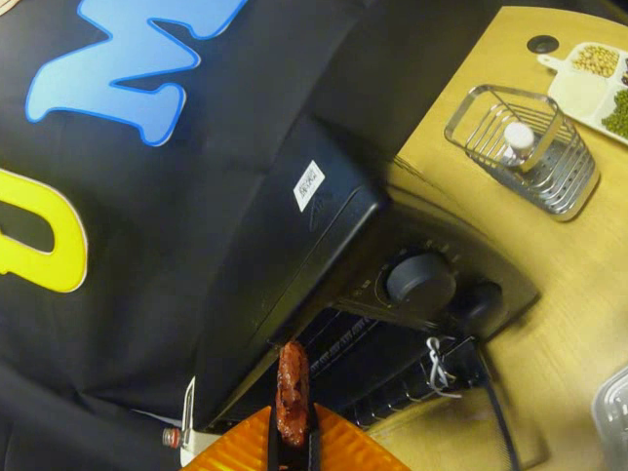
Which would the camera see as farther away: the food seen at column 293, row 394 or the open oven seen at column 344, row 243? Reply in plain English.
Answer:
Between the food seen at column 293, row 394 and the open oven seen at column 344, row 243, the greater distance from the camera belongs to the open oven.
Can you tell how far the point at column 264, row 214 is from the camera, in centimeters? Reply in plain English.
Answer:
In this image, the depth of the point at column 264, row 214 is roughly 29.0 centimeters.
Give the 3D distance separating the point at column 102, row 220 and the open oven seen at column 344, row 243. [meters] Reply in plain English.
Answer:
The vector from the point at column 102, row 220 to the open oven seen at column 344, row 243 has a length of 0.493 meters.
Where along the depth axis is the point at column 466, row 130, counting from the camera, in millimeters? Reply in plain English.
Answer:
From the lens, the point at column 466, row 130 is about 334 millimeters away.
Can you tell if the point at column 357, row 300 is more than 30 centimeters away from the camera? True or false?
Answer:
false
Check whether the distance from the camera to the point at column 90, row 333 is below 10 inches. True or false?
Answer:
false
